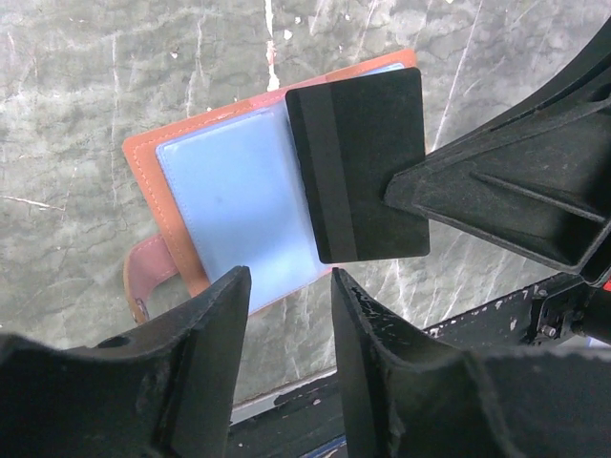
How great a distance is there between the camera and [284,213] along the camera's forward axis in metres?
0.187

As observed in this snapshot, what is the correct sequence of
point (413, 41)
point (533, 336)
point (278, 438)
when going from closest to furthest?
point (413, 41) → point (278, 438) → point (533, 336)

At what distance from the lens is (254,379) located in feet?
0.708

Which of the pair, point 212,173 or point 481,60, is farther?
point 481,60

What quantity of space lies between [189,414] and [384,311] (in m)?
0.053

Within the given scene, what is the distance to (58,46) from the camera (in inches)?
5.24

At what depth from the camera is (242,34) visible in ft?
0.538

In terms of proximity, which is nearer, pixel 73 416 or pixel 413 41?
pixel 73 416

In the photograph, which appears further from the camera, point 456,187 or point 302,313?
point 302,313

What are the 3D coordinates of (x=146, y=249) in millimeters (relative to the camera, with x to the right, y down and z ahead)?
(-71, 8, 166)

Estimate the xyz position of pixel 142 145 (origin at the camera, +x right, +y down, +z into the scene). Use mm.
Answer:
(-67, -36, 154)

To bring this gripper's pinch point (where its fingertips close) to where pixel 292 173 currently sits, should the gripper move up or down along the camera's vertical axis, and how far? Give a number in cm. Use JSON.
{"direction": "up", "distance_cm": 4.7}

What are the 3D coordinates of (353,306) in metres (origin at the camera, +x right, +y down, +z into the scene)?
(0.013, 0.020, 0.100)

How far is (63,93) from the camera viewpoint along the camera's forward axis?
0.450 ft

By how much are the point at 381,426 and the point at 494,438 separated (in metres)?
0.035

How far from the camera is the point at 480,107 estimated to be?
0.254 meters

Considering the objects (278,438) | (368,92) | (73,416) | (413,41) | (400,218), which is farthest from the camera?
(278,438)

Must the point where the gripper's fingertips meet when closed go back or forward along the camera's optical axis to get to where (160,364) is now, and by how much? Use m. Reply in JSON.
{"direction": "back", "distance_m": 0.092}

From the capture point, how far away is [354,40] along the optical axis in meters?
0.193

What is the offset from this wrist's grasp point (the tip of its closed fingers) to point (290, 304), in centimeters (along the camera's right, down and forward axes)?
(-0.9, 2.3, 6.6)

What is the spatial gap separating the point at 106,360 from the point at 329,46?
184mm

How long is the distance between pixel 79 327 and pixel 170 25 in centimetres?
13.3

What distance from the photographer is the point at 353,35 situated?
0.628ft

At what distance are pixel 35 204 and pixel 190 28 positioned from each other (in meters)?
0.093

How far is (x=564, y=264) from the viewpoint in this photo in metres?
0.144

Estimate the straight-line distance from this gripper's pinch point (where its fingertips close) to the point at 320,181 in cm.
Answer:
4.5

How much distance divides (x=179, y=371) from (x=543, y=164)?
145 millimetres
